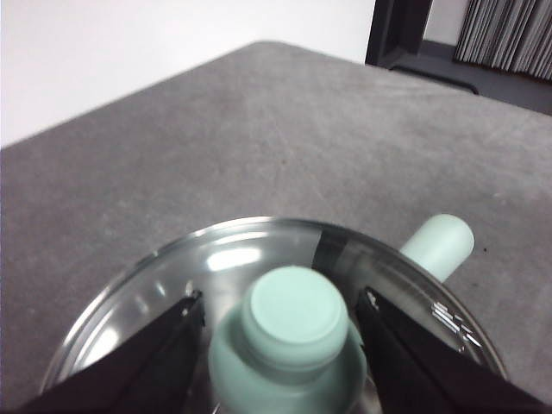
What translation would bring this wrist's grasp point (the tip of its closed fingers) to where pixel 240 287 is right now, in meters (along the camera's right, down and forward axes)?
(-0.020, 0.011, 0.054)

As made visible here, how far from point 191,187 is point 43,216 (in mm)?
146

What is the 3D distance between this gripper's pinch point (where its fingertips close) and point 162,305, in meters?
0.066

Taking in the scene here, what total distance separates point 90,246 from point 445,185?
15.37 inches

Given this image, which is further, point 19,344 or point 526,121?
point 526,121

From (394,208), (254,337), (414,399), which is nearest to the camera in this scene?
(414,399)

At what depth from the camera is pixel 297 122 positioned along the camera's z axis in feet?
1.853

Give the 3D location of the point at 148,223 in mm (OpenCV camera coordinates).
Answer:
(-133, 16, 391)

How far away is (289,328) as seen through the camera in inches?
4.15

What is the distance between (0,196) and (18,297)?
0.493 ft

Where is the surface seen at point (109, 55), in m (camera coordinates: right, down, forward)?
(-0.242, -0.213, 0.552)

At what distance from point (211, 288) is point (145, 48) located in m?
0.529

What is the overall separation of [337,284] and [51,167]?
15.78 inches

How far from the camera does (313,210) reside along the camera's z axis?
1.385 ft

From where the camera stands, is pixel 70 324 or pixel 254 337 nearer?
pixel 254 337

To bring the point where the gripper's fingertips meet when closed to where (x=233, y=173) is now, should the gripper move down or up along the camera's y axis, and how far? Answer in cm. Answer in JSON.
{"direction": "up", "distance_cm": 6.7}

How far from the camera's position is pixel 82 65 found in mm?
523

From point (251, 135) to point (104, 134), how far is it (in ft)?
0.620

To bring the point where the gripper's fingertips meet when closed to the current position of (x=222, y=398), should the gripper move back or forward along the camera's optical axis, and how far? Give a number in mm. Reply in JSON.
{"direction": "back", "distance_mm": 21}

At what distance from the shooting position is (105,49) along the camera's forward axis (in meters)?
0.542

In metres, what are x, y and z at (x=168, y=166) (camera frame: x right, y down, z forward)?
(-0.136, -0.049, 0.467)

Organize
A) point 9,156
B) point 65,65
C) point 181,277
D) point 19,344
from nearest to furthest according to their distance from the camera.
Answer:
point 181,277 → point 19,344 → point 9,156 → point 65,65

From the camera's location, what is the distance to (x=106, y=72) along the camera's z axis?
55.7 cm

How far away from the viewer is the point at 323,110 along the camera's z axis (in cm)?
59.5

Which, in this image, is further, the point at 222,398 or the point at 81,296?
the point at 81,296

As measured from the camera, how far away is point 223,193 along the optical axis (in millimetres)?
434

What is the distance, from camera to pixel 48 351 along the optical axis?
286 millimetres
